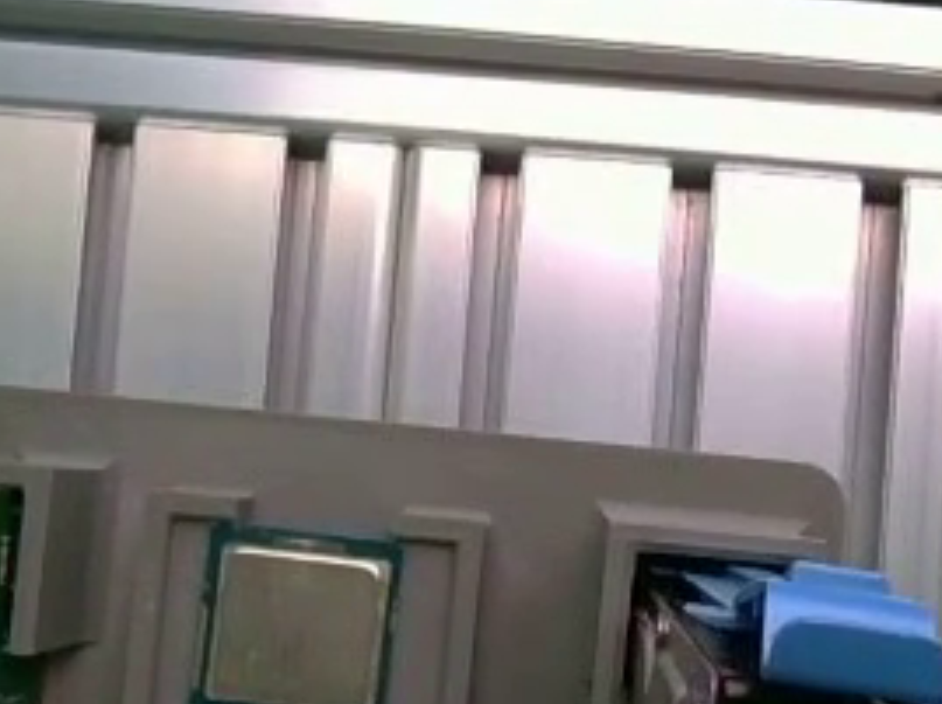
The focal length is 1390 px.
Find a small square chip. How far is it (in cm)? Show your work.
Position in the image: (295, 600)
Edge pixels: (209, 620), (390, 640)
Size in the image = sqrt((390 - 209)^2 + (640 - 620)^2) = 182 px
Actual size: about 3.4 cm
Depth = focal length * actual size / size in the image = 1390 * 3.4 / 182 = 26.0 cm
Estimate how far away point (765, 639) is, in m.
0.12
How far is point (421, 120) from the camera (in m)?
0.28
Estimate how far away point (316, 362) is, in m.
0.28
